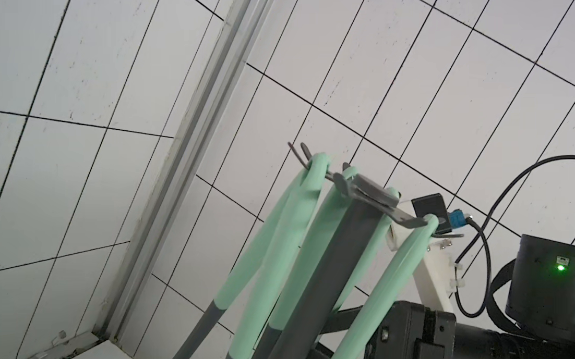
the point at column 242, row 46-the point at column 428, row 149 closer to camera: The point at column 428, row 149
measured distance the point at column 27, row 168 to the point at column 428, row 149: 16.8 inches
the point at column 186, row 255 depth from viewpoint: 21.7 inches
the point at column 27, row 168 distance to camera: 15.7 inches
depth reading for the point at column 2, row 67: 13.2 inches
